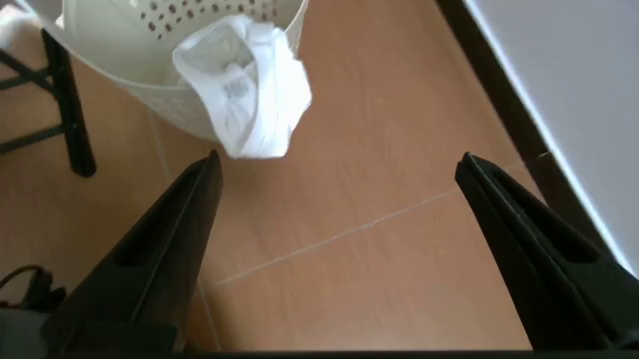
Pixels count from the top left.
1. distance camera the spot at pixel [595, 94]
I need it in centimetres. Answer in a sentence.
The range from the camera to the spot at pixel [595, 94] is 59.8 cm.
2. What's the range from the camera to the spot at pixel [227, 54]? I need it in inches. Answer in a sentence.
Measured from the camera, the spot at pixel [227, 54] is 18.6 in away.
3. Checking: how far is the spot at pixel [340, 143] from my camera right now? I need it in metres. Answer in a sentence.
From where the picture was taken, the spot at pixel [340, 143] is about 0.772 m away.
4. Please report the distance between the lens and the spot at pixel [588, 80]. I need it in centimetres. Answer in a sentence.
The range from the camera to the spot at pixel [588, 80] is 60.0 cm.
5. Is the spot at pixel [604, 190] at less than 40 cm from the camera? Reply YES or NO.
NO
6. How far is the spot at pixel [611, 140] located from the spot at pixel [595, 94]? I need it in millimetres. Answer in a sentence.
The 3D distance between the spot at pixel [611, 140] and the spot at pixel [595, 94] comes to 92 mm.
